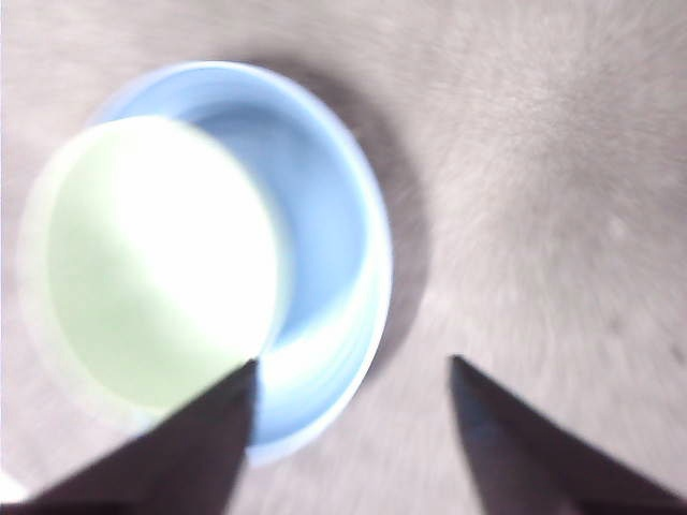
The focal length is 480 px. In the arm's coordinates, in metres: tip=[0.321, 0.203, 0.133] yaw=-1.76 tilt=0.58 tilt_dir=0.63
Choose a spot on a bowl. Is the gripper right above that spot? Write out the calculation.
Bowl: at (150, 263)
Going straight down, the gripper lands at: (452, 326)
Offset right in the image ≈ -0.154 m
Offset up in the image ≈ 0.027 m
Image right, in the arm's axes = (cos(yaw), sin(yaw)) = (cos(-1.76), sin(-1.76)) = (-0.188, -0.982)
Image up, in the arm's axes = (-sin(yaw), cos(yaw)) = (0.982, -0.188)
Move = offset right × image right + offset up × image up = -0.154 × (-0.188, -0.982) + 0.027 × (0.982, -0.188) = (0.055, 0.146) m
Target = tip + move = (0.321, 0.203) + (0.055, 0.146) = (0.376, 0.349) m
Length of the move = √(0.055² + 0.146²) = 0.156 m
Lined up (within 0.02 m)? 0.156 ≥ 0.02, so no
